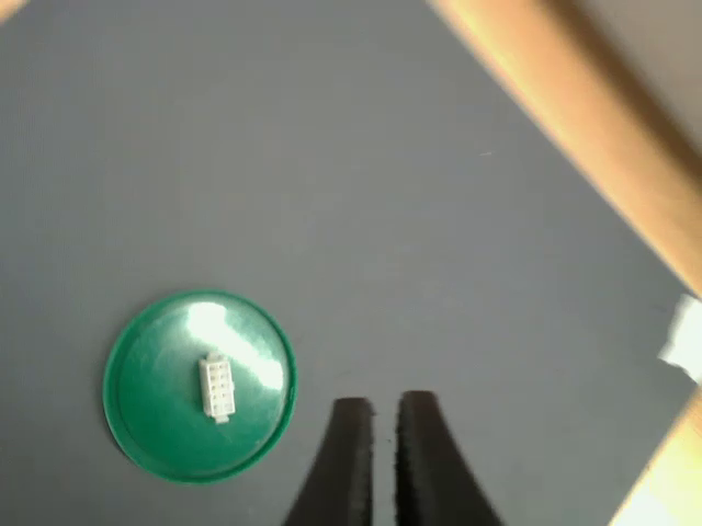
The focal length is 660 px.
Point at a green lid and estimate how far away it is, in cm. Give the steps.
Location: (161, 427)
Edge pixels: (103, 386), (295, 386)
Apparent size = 295 − 103 = 192 px
Physical size ≈ 8.6 cm
Distance from the camera = focal length × physical size / apparent size = 660 × 8.6 / 192 = 29.6 cm
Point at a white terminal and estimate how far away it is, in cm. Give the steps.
Location: (215, 369)
Edge pixels: (214, 352), (221, 422)
Apparent size = √((221 − 214)² + (422 − 352)²) = 70 px
Physical size ≈ 3.2 cm
Distance from the camera = focal length × physical size / apparent size = 660 × 3.2 / 70 = 30.2 cm
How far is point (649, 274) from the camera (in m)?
0.383
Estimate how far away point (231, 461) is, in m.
0.310
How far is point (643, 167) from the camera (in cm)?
38.5
